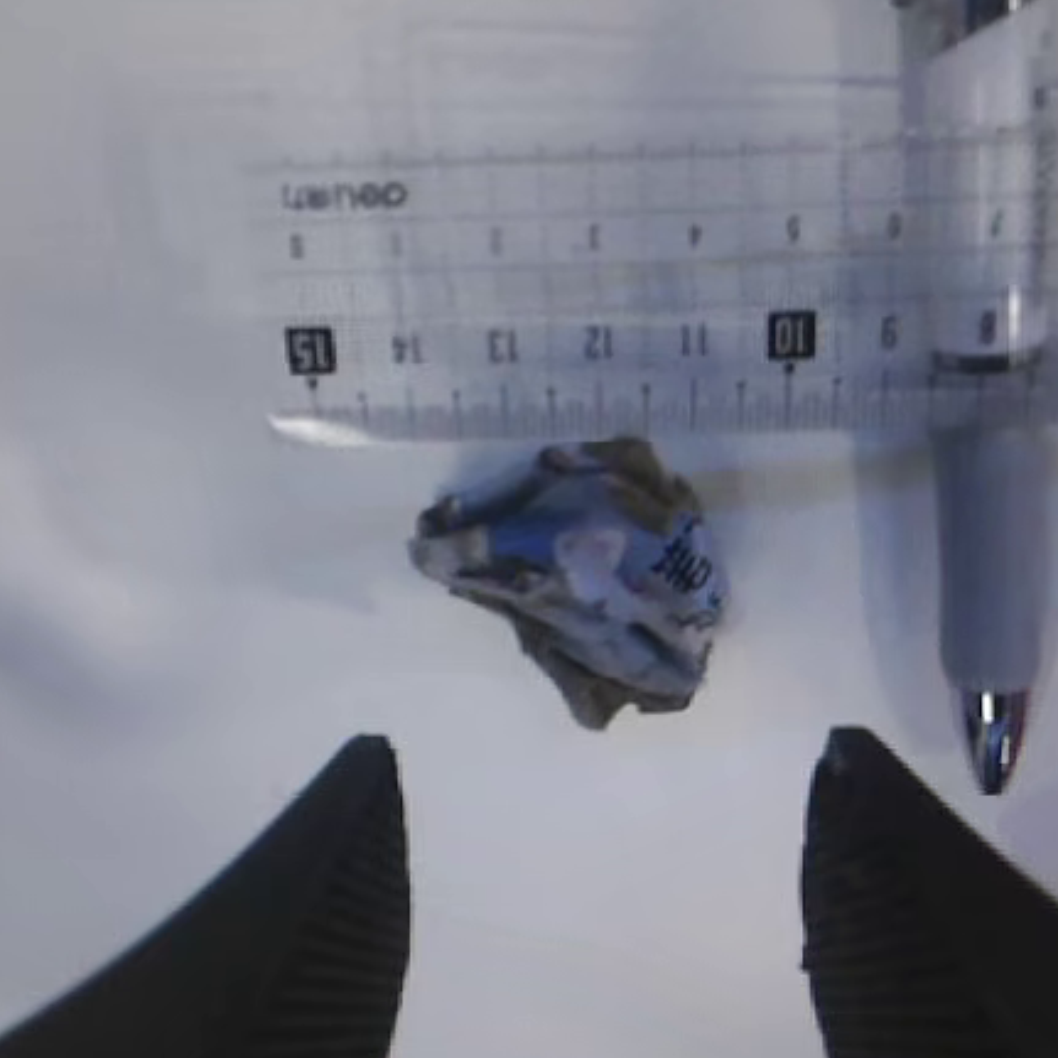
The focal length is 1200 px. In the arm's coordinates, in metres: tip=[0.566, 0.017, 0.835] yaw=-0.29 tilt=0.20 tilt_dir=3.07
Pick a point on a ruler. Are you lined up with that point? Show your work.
Ruler: pixel (656, 288)
Spot straight below the gripper: (621, 679)
Error right in the image ≈ 0.001 m
Error up in the image ≈ 0.040 m
Image right, in the arm's axes = (cos(yaw), sin(yaw)) = (cos(-0.29), sin(-0.29)) = (0.958, -0.286)
Image up, in the arm's axes = (-sin(yaw), cos(yaw)) = (0.286, 0.958)
Move = error right × image right + error up × image up = 0.001 × (0.958, -0.286) + 0.040 × (0.286, 0.958) = (0.012, 0.038) m
Goal = tip + move = (0.566, 0.017) + (0.012, 0.038) = (0.578, 0.055) m
Distance to move = √(0.012² + 0.038²) = 0.040 m
Lined up (within 0.02 m)? 0.040 ≥ 0.02, so no
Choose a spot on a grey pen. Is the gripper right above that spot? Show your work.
Grey pen: pixel (978, 25)
Spot straight below the gripper: (621, 679)
Error right in the image ≈ 0.031 m
Error up in the image ≈ 0.067 m
Image right, in the arm's axes = (cos(yaw), sin(yaw)) = (cos(-0.29), sin(-0.29)) = (0.958, -0.286)
Image up, in the arm's axes = (-sin(yaw), cos(yaw)) = (0.286, 0.958)
Move = error right × image right + error up × image up = 0.031 × (0.958, -0.286) + 0.067 × (0.286, 0.958) = (0.049, 0.055) m
Goal = tip + move = (0.566, 0.017) + (0.049, 0.055) = (0.615, 0.072) m
Distance to move = √(0.049² + 0.055²) = 0.074 m
Lined up (within 0.02 m)? 0.074 ≥ 0.02, so no
